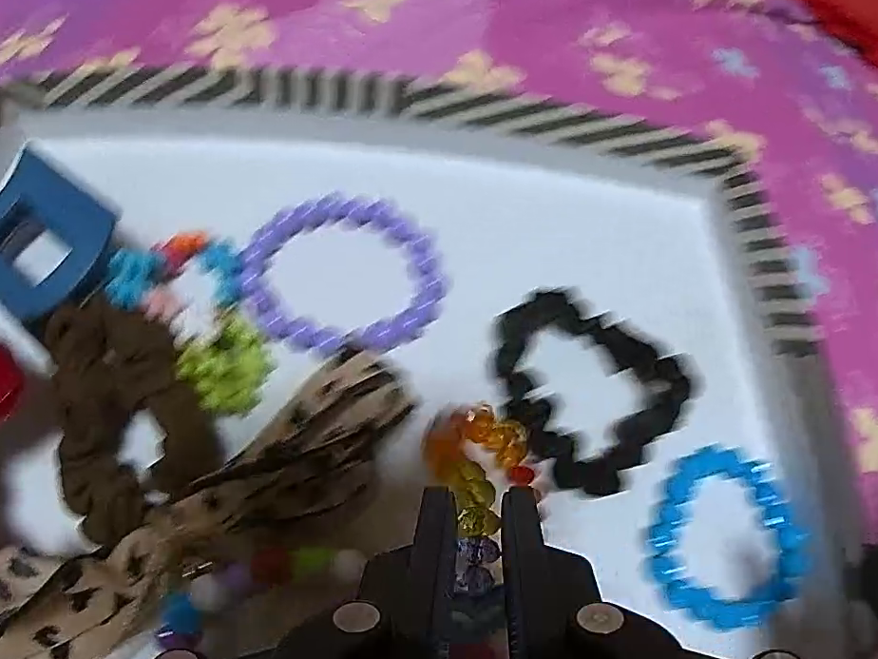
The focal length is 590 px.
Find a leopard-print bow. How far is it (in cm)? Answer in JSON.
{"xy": [40, 614], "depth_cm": 9.6}
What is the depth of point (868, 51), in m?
0.471
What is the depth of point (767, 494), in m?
0.187
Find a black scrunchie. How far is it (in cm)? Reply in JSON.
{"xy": [668, 387], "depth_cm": 18.3}
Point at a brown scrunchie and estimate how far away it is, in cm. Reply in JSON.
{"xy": [113, 357], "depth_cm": 13.9}
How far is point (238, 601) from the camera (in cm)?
12.6
